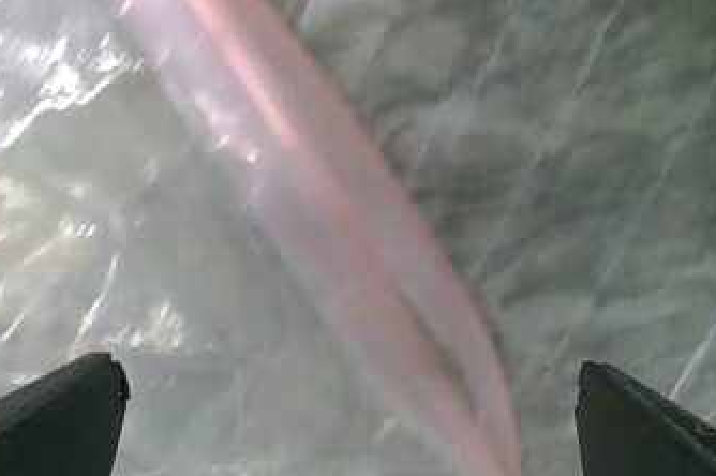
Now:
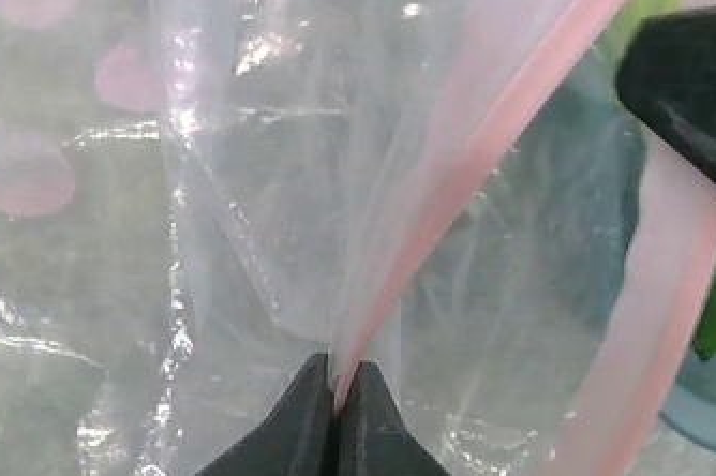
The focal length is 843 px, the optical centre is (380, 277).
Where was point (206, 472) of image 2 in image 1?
on the gripper
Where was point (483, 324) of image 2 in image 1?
hidden
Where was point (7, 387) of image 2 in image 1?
out of view
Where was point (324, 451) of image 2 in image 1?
on the gripper
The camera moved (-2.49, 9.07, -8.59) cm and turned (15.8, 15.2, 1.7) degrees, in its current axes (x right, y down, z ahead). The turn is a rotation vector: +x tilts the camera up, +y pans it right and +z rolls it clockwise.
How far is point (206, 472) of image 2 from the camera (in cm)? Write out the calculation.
Same point in image 1: it moves with the camera, so can't triangulate
Depth by eye ≈ 9.2 cm
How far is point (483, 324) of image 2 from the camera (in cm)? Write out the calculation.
Same point in image 1: hidden, so can't triangulate
Depth by eye ≈ 33.5 cm
